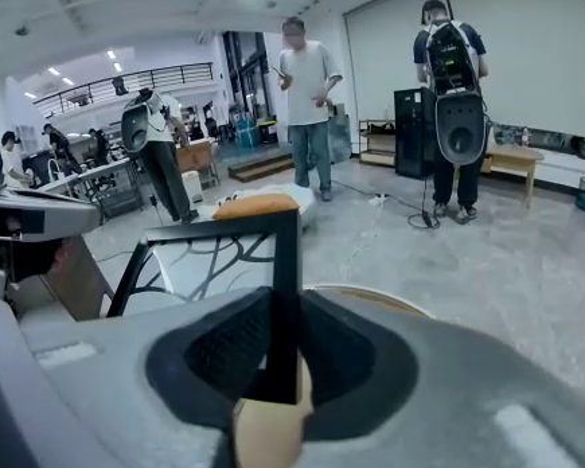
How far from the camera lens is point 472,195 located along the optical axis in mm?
1307

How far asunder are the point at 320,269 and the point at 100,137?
480.0 cm

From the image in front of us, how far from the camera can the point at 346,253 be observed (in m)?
1.405

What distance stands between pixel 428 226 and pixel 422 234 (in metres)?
0.127

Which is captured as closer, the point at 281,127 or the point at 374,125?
the point at 374,125

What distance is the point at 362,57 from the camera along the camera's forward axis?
101.67 inches

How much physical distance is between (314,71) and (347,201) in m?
1.351

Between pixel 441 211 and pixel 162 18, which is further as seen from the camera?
pixel 162 18

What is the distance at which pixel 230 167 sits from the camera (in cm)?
339.9

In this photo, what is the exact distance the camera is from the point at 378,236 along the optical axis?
4.945ft

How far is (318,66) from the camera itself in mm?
1528

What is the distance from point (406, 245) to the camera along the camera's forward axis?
136.5 cm

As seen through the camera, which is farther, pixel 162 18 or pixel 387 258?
pixel 162 18

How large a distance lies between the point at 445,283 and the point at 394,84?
3.055m

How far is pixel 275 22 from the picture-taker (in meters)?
2.677

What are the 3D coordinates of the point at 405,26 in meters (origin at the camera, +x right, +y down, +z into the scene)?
(1.727, -2.881, 1.804)

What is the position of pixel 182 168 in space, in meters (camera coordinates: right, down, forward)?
(-1.711, -0.958, 2.790)

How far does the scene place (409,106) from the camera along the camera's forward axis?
1.918 m

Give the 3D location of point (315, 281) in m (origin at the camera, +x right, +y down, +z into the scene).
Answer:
(0.136, 0.287, 1.238)

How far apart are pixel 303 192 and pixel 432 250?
1.085m

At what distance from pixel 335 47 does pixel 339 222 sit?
3.308 m

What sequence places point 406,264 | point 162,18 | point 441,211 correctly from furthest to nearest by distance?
point 162,18 → point 441,211 → point 406,264

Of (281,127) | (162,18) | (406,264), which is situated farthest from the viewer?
(281,127)
